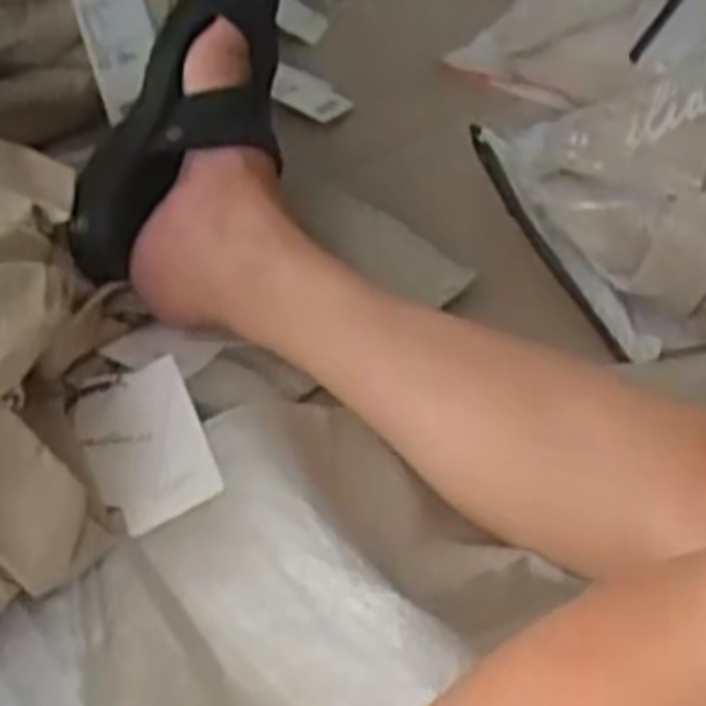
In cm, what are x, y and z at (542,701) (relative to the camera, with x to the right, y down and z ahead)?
(5.5, 10.1, 34.2)

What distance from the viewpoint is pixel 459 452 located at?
68.2cm

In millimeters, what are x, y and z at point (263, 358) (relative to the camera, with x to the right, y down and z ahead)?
(-61, 5, 836)

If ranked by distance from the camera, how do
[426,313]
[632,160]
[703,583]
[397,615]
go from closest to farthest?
[703,583] → [397,615] → [426,313] → [632,160]

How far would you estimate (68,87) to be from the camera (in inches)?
39.75

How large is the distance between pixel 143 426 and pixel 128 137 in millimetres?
208

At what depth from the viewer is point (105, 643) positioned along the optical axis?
0.662 metres

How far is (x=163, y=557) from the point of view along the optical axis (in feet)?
2.333

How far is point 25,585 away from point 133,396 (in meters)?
0.154

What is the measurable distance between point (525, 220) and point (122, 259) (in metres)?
0.310

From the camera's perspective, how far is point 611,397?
25.48 inches

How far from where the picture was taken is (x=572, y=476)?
25.05 inches

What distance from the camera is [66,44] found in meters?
1.005

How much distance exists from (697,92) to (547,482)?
0.491 m

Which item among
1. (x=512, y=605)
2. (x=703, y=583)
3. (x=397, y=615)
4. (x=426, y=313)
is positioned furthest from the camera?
(x=426, y=313)

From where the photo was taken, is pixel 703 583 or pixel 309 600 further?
pixel 309 600

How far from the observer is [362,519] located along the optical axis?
695 millimetres

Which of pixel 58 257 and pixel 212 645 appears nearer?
pixel 212 645

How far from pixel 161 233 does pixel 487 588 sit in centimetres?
34.5

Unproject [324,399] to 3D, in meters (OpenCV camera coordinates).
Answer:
(-0.018, 0.032, 0.800)

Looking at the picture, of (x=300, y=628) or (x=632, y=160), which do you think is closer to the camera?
(x=300, y=628)

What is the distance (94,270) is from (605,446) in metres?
0.399

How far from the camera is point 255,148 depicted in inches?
33.79
